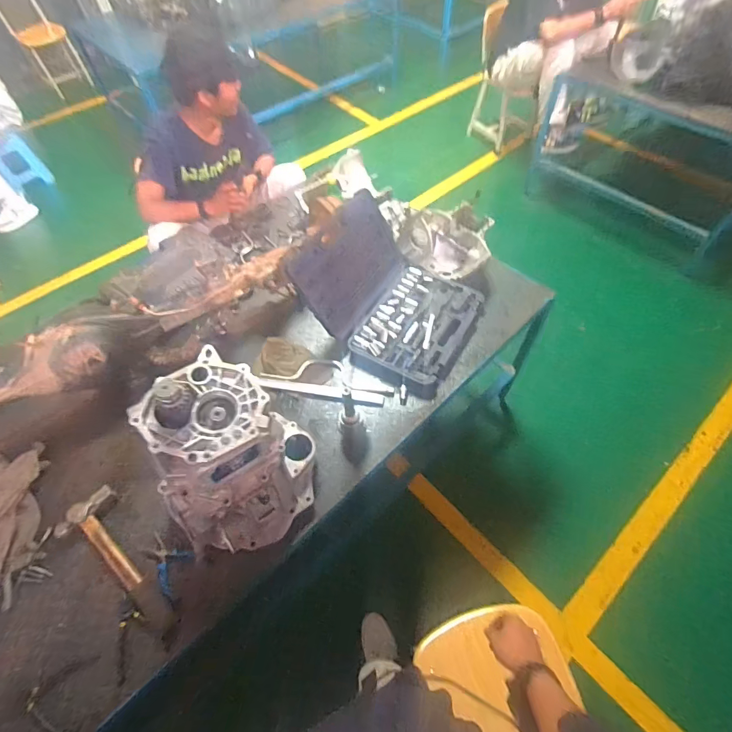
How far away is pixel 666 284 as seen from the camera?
1.984m

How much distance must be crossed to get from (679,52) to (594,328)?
1202 mm

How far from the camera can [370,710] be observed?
62.6 centimetres

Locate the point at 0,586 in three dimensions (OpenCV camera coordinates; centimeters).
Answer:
(-74.0, 44.6, 80.5)

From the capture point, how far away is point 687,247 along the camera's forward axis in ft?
6.272

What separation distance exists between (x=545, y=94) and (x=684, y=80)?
0.586 meters

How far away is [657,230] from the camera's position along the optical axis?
2.007 meters

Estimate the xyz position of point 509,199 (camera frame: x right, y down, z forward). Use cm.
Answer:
(88.1, -102.1, 243.4)

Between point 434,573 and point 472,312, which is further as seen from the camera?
point 434,573

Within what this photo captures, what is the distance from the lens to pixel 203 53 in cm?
121.4

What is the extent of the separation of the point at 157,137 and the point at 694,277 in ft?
7.744

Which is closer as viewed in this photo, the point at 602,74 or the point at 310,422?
the point at 310,422

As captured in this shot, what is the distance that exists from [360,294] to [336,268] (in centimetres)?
11.2

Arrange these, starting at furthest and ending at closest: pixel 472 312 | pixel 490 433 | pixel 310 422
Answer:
pixel 490 433 > pixel 472 312 > pixel 310 422

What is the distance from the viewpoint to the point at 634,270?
211.6 centimetres

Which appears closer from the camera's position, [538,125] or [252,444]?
[252,444]

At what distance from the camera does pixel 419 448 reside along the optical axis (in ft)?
4.775

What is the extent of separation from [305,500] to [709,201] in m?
2.266

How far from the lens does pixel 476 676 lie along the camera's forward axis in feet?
2.950

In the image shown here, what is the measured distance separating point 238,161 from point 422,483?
55.47 inches

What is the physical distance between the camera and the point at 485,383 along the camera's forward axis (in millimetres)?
1523

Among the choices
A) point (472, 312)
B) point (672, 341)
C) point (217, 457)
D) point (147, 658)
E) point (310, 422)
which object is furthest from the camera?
point (672, 341)

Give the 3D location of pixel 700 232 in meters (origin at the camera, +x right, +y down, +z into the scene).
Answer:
(1.555, -0.621, 1.849)
